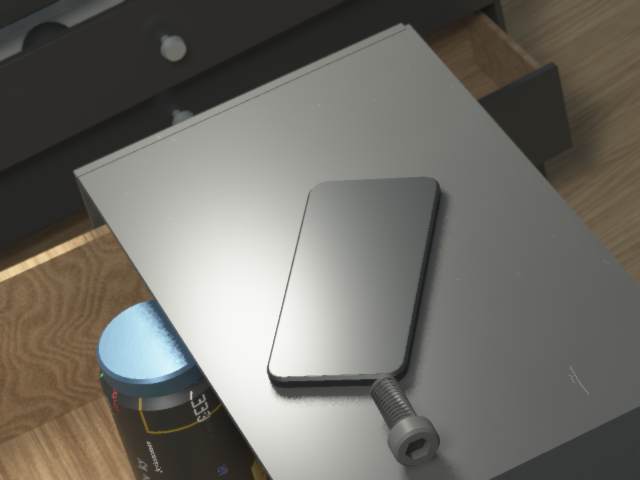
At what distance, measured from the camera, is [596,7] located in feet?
12.08

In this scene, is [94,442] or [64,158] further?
[64,158]

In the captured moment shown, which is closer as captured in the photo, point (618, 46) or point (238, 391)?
point (238, 391)

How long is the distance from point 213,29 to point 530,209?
155.5 centimetres

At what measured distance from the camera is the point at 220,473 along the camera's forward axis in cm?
153.9

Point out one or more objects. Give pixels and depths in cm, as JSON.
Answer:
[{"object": "phone", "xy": [355, 283], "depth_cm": 147.3}]

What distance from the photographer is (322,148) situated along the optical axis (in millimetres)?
1576

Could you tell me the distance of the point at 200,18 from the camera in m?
3.01

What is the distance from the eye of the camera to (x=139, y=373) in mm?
1492

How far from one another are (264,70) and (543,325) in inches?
68.71

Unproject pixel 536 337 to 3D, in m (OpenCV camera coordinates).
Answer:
(0.113, 0.051, 1.426)

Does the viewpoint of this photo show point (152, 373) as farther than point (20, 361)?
No

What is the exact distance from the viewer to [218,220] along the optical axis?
5.077ft

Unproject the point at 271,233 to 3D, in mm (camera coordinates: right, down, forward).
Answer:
(-27, -4, 1530)

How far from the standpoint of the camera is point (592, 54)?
360.9cm

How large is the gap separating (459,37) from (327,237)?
1.89 metres

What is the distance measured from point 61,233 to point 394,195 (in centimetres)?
175.0

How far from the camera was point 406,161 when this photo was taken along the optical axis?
5.091 feet
